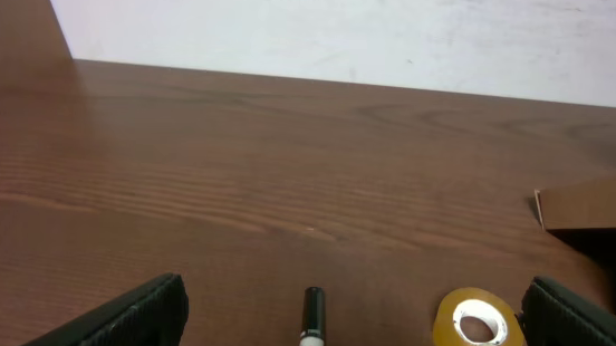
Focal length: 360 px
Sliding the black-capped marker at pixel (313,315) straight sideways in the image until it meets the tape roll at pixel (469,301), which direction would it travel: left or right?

Right.

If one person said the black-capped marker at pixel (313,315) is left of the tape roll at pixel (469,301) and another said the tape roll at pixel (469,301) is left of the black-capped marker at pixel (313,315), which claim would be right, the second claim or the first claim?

The first claim.

